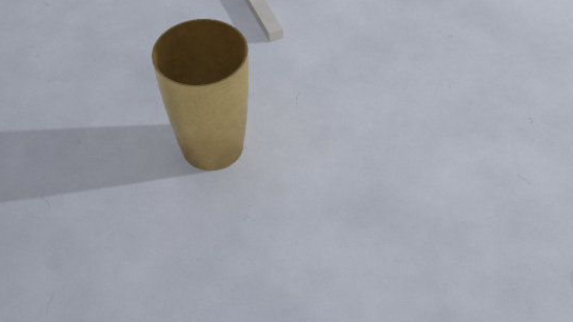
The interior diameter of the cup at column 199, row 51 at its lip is 5.9 centimeters.
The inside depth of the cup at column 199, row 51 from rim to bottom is 9.2 centimeters.
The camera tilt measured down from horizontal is 52°.
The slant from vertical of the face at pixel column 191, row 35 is 2°.
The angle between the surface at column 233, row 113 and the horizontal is 86°.
